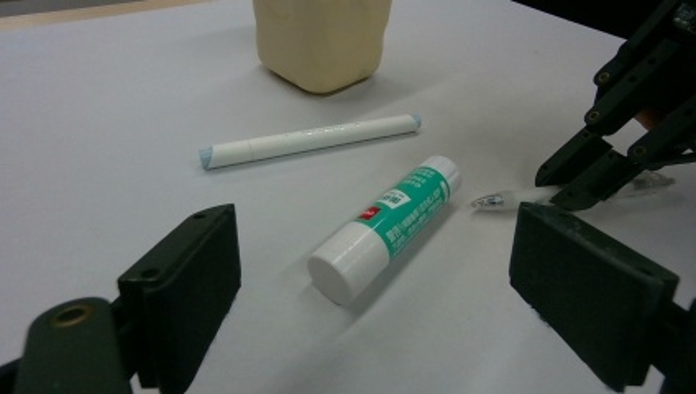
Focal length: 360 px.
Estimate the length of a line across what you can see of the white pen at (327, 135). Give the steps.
Actual size ≈ 14.5 cm
Edge pixels: (200, 159), (420, 119)
Size in the image = sqrt((420 - 200)^2 + (159 - 119)^2) = 224 px
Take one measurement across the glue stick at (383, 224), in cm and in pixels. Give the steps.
Actual size ≈ 2.3 cm
Edge pixels: (368, 209), (404, 245)
Size in the image = sqrt((404 - 368)^2 + (245 - 209)^2) = 51 px
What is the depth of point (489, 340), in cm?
15.1
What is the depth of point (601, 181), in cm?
19.3
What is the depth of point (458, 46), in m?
0.387
